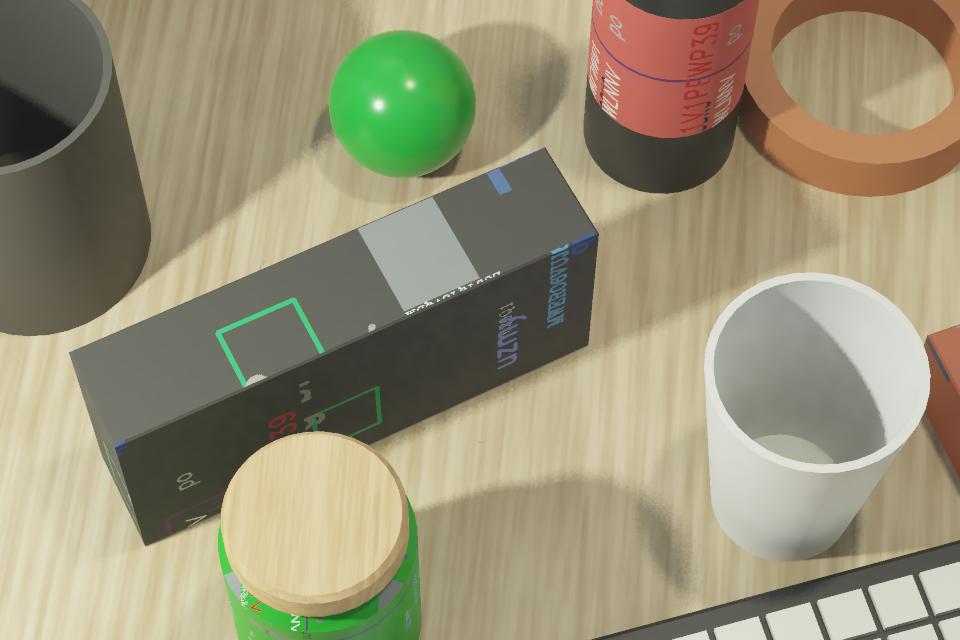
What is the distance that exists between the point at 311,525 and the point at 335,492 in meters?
0.014

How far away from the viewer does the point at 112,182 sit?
83.6 cm

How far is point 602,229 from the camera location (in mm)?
909

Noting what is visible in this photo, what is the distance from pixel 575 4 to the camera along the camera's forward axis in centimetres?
96.0

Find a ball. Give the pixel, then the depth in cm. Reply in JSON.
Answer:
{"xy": [402, 103], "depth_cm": 87.4}

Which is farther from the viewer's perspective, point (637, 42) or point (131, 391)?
point (637, 42)

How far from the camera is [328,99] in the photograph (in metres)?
0.899

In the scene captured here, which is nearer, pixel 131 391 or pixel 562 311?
pixel 131 391

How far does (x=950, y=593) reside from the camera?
2.686 ft

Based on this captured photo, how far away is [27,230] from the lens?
82.0 cm

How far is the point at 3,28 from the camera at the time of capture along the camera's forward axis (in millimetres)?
851

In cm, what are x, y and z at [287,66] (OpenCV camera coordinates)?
(-7.8, -10.2, 94.5)

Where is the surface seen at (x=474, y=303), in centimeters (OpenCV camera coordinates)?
(-0.2, -0.6, 81.0)

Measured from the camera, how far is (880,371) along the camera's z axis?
80.1cm

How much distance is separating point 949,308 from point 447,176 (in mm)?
200

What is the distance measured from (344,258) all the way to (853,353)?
178mm

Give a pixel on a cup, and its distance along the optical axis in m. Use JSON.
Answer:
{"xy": [806, 404], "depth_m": 0.844}

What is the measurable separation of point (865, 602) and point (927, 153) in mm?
185

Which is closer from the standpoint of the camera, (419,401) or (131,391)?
(131,391)
